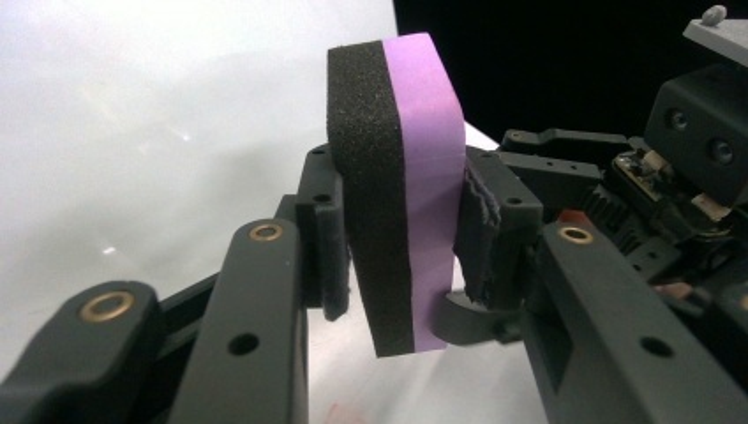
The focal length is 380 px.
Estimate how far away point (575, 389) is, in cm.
6.2
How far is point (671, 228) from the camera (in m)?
0.139
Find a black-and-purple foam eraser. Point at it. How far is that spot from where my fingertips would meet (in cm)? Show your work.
Where the fingertips would meet: at (391, 195), depth ≈ 10.8 cm
Black-and-purple foam eraser: at (396, 126), depth ≈ 9.0 cm
Forward = object depth - fingertip depth = 9.0 - 10.8 = -1.8 cm
Right of the fingertips ≈ 0.0 cm
Down from the fingertips ≈ -1.6 cm
Straight-line distance = sqrt(forward^2 + right^2 + down^2) = sqrt((-1.8)^2 + 0.0^2 + (-1.6)^2) = 2.4 cm
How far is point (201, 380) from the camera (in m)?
0.048
